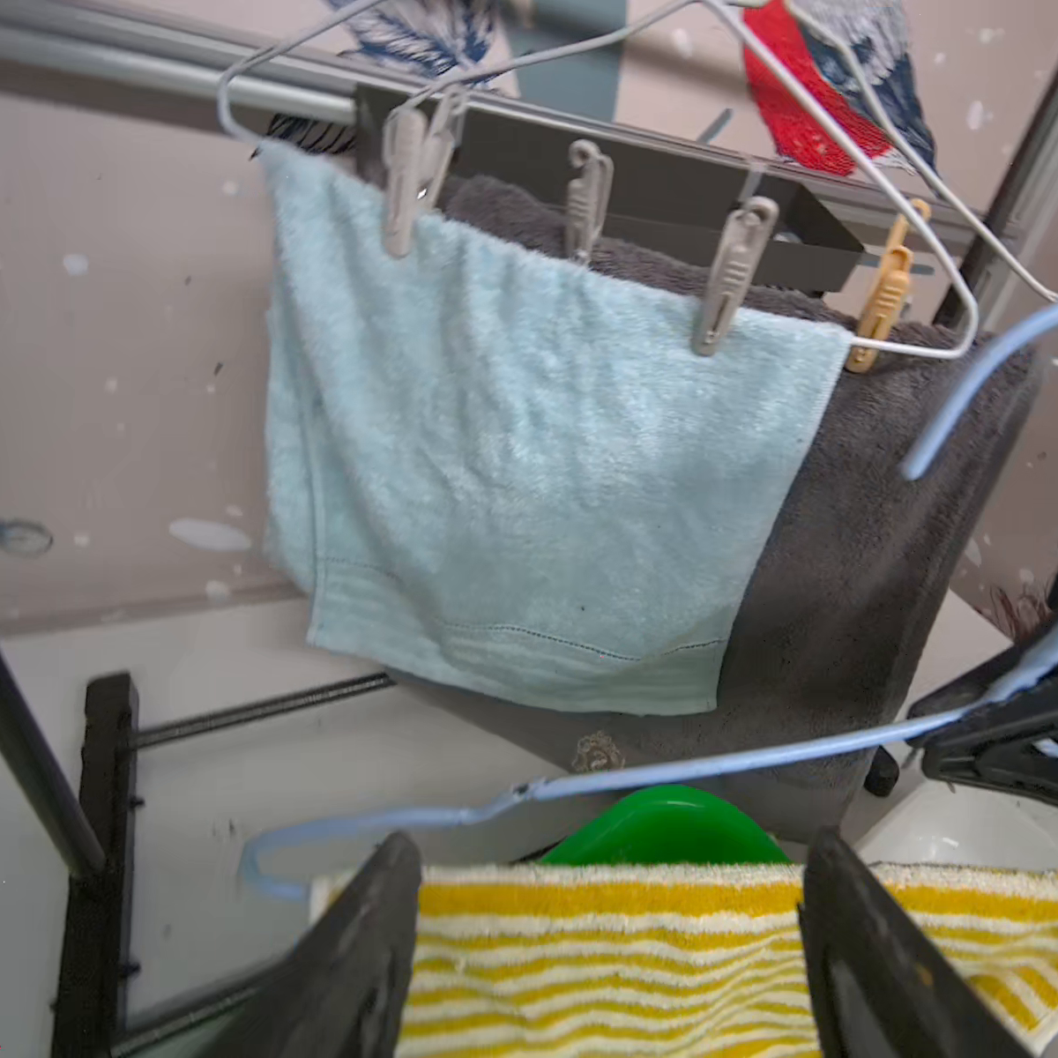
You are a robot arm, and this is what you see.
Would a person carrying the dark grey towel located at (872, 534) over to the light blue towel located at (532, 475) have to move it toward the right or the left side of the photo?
left

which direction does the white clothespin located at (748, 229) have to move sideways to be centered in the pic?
left

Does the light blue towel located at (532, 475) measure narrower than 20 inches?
yes

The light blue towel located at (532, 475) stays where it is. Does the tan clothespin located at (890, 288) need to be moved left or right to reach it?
left

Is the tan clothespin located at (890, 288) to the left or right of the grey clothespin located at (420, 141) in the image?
right

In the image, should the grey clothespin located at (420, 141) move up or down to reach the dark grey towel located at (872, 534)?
down

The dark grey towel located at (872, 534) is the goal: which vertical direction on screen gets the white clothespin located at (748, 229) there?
down

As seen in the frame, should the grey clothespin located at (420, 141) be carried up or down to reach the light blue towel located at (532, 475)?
down

